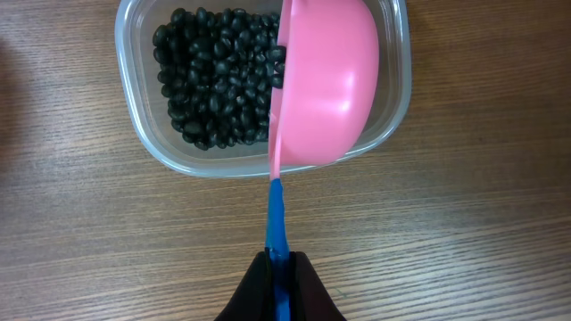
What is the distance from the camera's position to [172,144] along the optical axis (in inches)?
6.76

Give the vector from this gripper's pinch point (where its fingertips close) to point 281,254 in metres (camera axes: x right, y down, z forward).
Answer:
(0.000, -0.007, -0.010)

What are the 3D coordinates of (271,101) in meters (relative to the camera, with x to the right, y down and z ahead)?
(-0.007, -0.039, 0.191)

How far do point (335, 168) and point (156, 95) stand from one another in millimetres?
150

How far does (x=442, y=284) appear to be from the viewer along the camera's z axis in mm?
278

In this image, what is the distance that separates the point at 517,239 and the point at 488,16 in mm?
210

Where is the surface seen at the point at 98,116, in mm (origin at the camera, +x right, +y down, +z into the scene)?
(-142, -34, 222)

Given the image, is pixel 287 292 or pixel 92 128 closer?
pixel 287 292

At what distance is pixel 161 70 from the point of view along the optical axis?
7.06 inches

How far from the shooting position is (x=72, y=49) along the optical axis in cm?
21.3

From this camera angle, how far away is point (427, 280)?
275 mm

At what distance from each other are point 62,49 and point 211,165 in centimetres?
15.7

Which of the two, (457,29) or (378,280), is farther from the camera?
(378,280)

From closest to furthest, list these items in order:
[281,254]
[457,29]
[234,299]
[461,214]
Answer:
[234,299] → [281,254] → [457,29] → [461,214]

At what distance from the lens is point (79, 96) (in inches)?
8.59

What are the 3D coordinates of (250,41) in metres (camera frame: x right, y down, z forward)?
(-0.022, -0.082, 0.199)

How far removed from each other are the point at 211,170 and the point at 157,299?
157mm

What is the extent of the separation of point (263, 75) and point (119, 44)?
0.09 metres

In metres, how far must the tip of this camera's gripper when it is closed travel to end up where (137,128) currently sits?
0.11

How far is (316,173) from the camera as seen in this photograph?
9.74 inches

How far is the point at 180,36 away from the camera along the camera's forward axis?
0.593 ft

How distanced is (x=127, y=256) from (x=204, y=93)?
0.15m

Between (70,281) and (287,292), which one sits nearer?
(287,292)

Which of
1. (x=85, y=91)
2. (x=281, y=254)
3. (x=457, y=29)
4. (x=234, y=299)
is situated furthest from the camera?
(x=457, y=29)

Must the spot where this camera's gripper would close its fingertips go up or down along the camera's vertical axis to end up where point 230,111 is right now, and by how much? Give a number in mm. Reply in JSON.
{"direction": "up", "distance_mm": 68}

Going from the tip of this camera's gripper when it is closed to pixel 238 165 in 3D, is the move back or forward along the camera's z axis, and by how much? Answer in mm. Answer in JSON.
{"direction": "forward", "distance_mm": 71}

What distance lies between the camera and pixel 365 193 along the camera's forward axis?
255 mm
